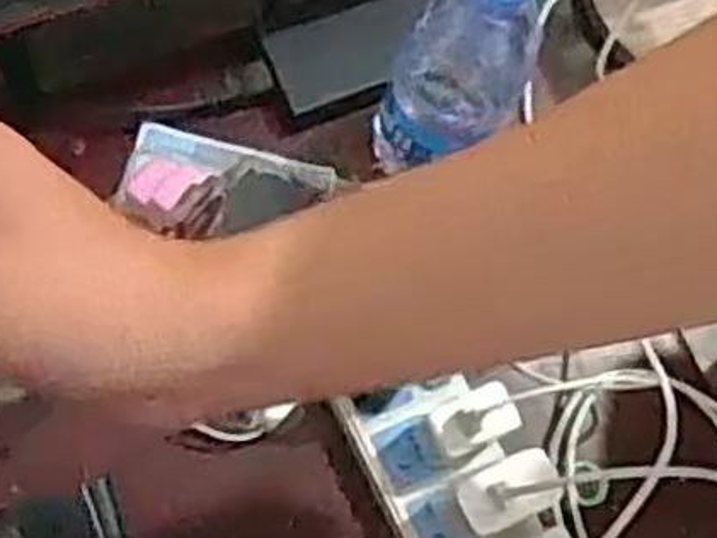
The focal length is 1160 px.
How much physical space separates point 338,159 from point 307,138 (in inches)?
0.95

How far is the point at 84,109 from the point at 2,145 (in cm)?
37.3

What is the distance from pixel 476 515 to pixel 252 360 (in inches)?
11.59

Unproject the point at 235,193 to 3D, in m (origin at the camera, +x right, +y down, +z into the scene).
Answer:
(-0.074, -0.045, 0.688)

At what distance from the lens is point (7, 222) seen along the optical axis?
1.026 feet

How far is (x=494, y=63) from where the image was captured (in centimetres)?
61.6

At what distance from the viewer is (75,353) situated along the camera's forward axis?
0.308 metres

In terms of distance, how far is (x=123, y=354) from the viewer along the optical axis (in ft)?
1.022

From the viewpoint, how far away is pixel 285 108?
713 millimetres

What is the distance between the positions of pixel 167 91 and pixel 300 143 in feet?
0.290

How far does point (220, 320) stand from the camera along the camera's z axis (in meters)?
0.317

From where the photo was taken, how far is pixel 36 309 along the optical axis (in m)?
0.305

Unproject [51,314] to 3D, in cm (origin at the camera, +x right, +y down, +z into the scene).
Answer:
(-8.3, 1.2, 30.6)

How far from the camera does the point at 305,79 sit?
0.708 meters

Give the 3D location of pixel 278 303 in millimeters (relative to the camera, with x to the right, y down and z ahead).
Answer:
(-22, 10, 321)

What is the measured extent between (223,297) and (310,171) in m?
0.394

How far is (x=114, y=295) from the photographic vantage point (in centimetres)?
31.1
